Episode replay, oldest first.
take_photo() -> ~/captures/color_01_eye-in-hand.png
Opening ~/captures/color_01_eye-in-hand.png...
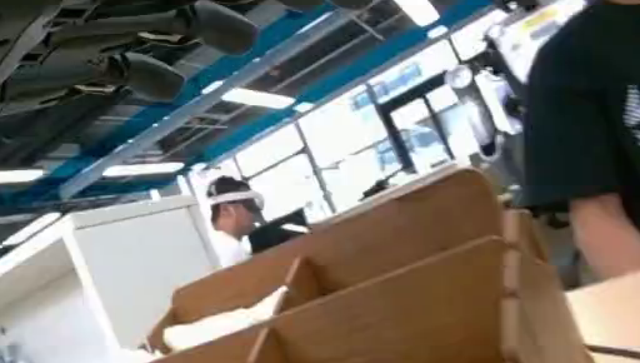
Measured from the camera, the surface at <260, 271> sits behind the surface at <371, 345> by 66 millimetres.
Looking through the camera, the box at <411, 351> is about 207 millimetres away.
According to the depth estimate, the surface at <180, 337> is 275 millimetres from the camera.
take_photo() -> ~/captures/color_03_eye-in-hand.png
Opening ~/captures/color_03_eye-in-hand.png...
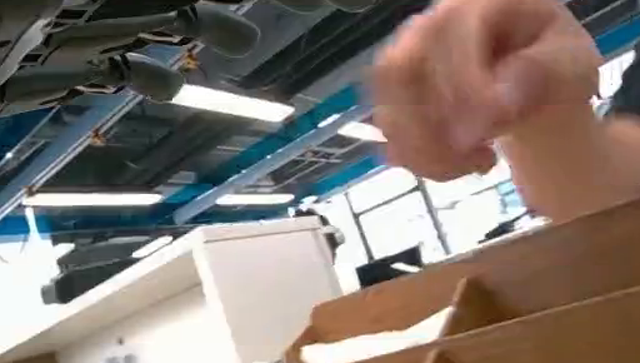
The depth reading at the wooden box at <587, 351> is 179 millimetres.
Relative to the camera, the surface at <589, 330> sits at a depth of 178 millimetres.
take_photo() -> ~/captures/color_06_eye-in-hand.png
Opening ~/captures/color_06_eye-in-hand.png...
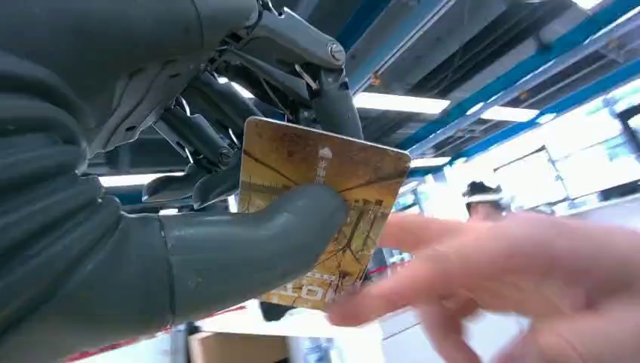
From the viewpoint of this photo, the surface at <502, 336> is 319 millimetres away.
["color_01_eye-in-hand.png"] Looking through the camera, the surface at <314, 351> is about 218 millimetres away.
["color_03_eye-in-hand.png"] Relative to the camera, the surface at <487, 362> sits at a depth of 193 millimetres.
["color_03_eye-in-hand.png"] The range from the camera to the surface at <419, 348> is 203 millimetres.
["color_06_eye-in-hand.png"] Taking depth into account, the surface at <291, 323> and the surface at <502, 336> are 251 millimetres apart.
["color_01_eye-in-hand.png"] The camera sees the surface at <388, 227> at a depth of 252 millimetres.
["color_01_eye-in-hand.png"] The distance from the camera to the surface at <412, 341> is 206 millimetres.
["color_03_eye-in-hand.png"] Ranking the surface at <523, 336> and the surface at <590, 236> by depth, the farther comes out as the surface at <590, 236>.
